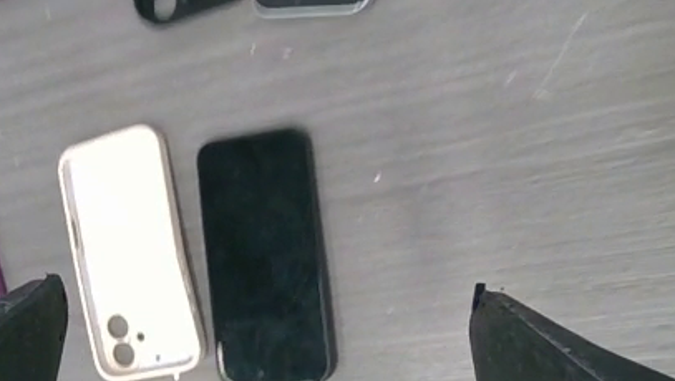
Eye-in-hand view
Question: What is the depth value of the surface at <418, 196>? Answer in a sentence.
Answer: It's about 15.6 inches away.

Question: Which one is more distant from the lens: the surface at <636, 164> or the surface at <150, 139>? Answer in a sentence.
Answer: My answer is the surface at <150, 139>.

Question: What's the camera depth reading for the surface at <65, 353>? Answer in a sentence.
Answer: The camera is 18.0 inches from the surface at <65, 353>.

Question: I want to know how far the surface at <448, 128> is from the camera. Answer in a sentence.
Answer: That's 15.4 inches.

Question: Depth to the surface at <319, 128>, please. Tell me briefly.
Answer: Close to 16.2 inches.

